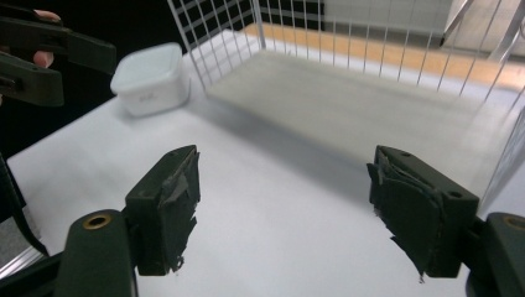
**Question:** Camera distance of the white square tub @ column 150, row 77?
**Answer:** Close to 419 mm.

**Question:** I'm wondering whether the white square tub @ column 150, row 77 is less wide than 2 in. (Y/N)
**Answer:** N

